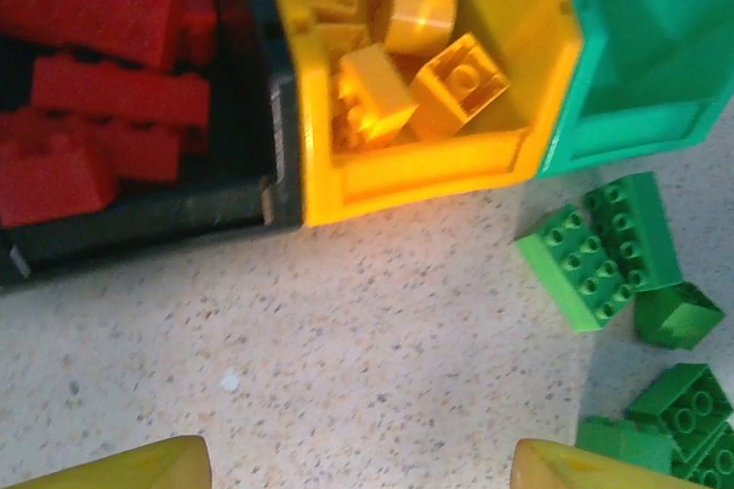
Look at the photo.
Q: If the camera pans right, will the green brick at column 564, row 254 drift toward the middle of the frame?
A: Yes.
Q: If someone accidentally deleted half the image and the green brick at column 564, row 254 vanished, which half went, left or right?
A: Right.
